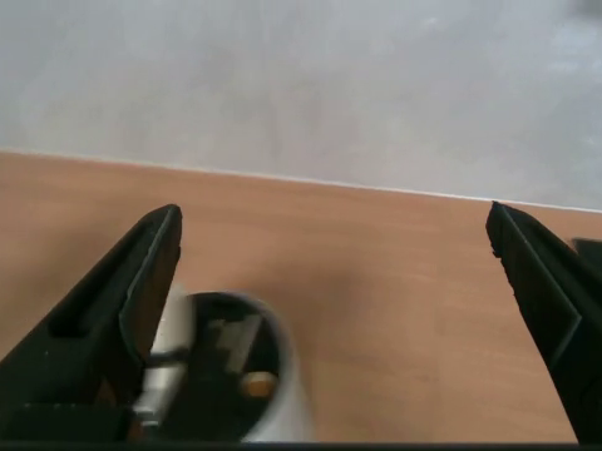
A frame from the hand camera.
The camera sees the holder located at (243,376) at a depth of 324 millimeters.
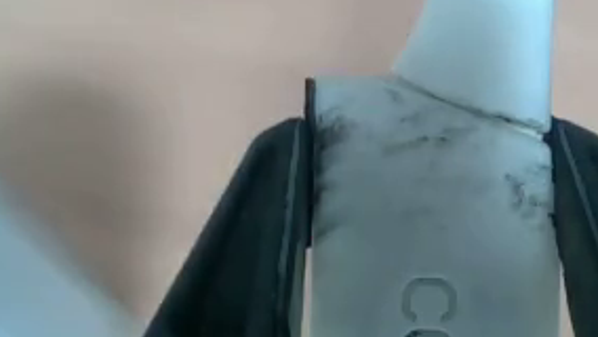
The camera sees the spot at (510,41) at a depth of 137 millimeters.
